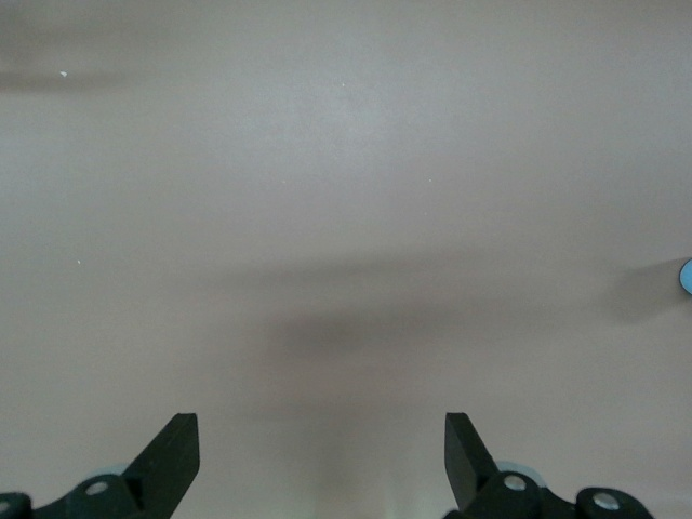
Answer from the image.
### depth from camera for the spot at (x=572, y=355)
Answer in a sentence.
The spot at (x=572, y=355) sits about 0.607 meters away.

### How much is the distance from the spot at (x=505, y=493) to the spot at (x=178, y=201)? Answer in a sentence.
I'd say 0.555 meters.

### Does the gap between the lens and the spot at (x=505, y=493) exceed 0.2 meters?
No

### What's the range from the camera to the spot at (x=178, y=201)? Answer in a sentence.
The depth is 0.566 meters.

